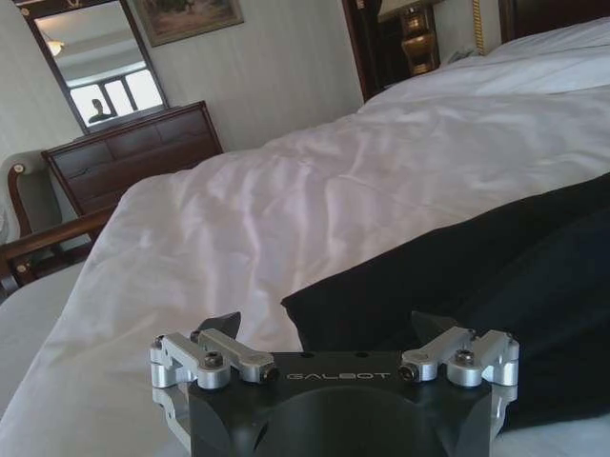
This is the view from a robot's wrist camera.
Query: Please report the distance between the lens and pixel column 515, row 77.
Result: Pixel column 515, row 77 sits about 1.02 metres away.
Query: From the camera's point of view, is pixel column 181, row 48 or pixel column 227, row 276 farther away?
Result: That's pixel column 181, row 48.
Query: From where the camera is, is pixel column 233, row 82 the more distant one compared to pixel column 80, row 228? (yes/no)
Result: Yes.
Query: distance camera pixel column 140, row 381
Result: Depth: 0.28 metres.
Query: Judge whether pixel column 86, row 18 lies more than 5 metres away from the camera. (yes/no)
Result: No.
